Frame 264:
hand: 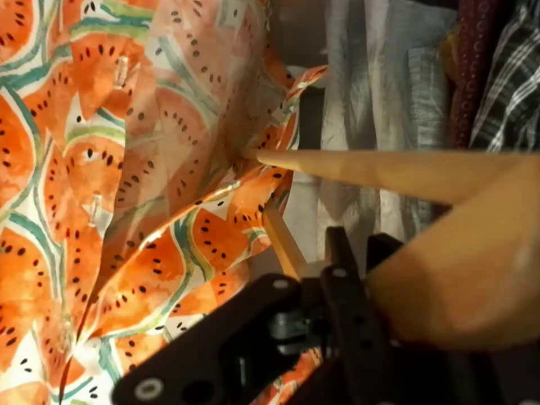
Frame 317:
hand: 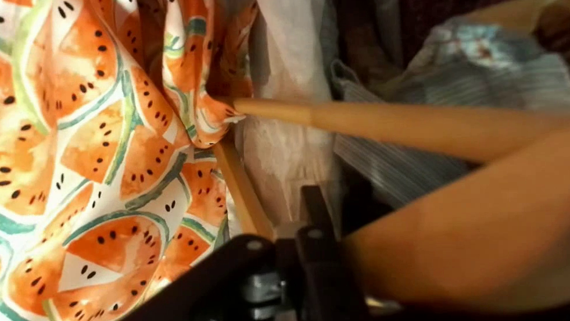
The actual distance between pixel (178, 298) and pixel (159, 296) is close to 0.2 inches.
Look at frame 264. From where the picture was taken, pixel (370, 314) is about 3.8 inches away.
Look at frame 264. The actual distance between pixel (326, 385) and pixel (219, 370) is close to 0.9 inches.
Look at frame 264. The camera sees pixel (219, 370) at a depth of 3.5 inches.
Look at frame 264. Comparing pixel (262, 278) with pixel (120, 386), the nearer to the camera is pixel (120, 386).
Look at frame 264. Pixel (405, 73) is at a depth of 12.8 inches.
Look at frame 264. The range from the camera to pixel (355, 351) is 3.3 inches.
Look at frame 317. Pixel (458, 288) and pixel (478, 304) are 0.2 inches apart.
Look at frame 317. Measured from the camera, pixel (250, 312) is 4.8 inches away.
